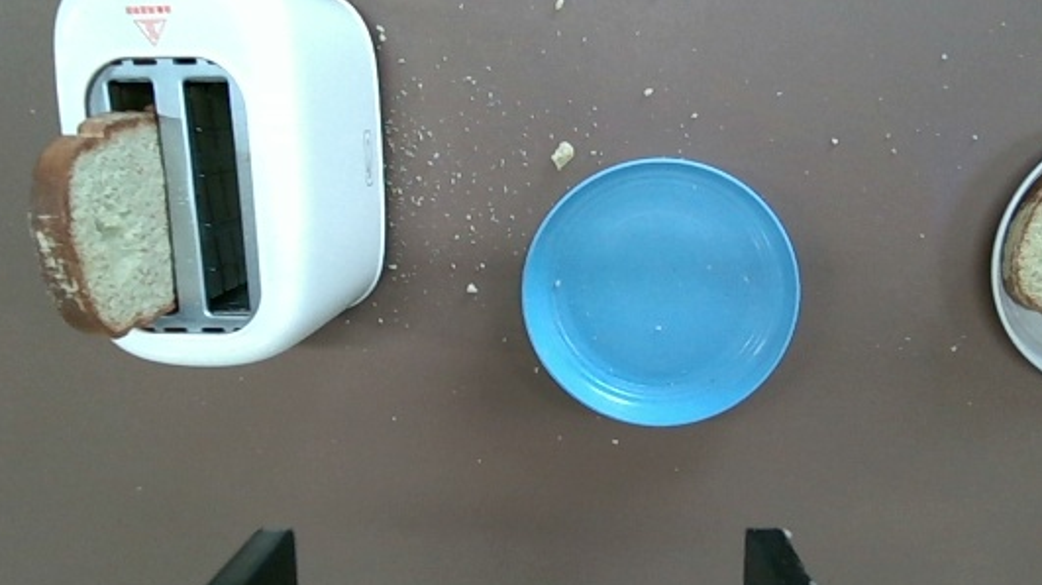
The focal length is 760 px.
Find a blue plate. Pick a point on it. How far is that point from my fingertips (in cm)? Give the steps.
Where the fingertips would meet: pixel (524, 545), depth ≈ 16.4 cm
Blue plate: pixel (658, 279), depth ≈ 56.2 cm
Forward = object depth − fingertip depth = 56.2 − 16.4 = 39.8 cm
Right of the fingertips ≈ 7.4 cm
Down from the fingertips ≈ -4.6 cm
Distance = √(forward² + right² + down²) = √(39.8² + 7.4² + (-4.6)²) = 40.7 cm
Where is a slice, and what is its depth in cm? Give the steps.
Location: (101, 199)
Edge pixels: (90, 120), (110, 333)
Apparent span = √((110 − 90)² + (333 − 120)²) = 214 px
Actual span ≈ 10.4 cm
Distance from the camera = focal length × actual span ÷ apparent span = 760 × 10.4 ÷ 214 = 36.9 cm
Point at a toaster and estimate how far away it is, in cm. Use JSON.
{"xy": [254, 63], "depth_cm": 39.1}
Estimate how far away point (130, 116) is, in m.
0.384
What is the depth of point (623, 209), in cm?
54.8
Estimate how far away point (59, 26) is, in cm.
39.1
